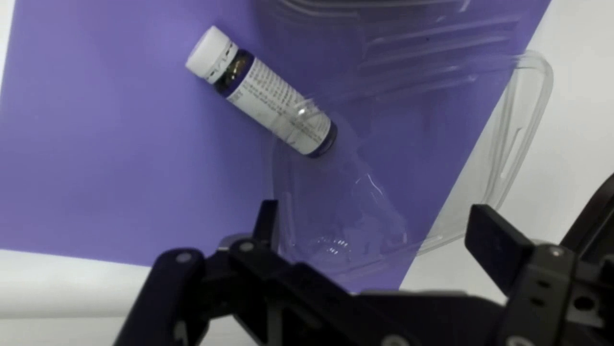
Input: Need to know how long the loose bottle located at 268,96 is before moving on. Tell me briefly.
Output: around 3.1 inches
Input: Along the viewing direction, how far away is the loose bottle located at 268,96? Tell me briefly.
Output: Looks like 6.5 inches.
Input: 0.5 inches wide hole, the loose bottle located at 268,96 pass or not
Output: no
